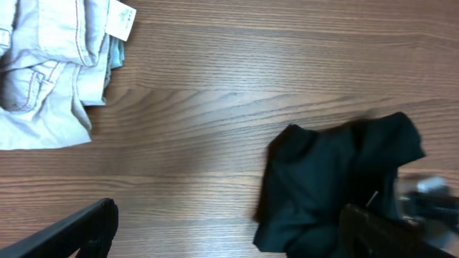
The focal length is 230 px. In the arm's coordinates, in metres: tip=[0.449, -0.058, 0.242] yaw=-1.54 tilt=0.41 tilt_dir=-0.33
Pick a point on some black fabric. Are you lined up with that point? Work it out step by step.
Black fabric: at (333, 165)
Going straight down, the gripper lands at: (203, 139)
Gap right in the image ~ 0.191 m
Gap up in the image ~ -0.036 m
Image right, in the arm's axes = (cos(yaw), sin(yaw)) = (cos(-1.54), sin(-1.54)) = (0.031, -1.000)
Image up, in the arm's axes = (-sin(yaw), cos(yaw)) = (1.000, 0.031)
Move = gap right * image right + gap up * image up = 0.191 * (0.031, -1.000) + (-0.036) * (1.000, 0.031) = (-0.030, -0.192) m
Goal = tip + move = (0.449, -0.058) + (-0.030, -0.192) = (0.419, -0.250) m
Distance to move = sqrt((-0.030)**2 + (-0.192)**2) = 0.194 m
Lined up (within 0.02 m)? 0.194 >= 0.02, so no
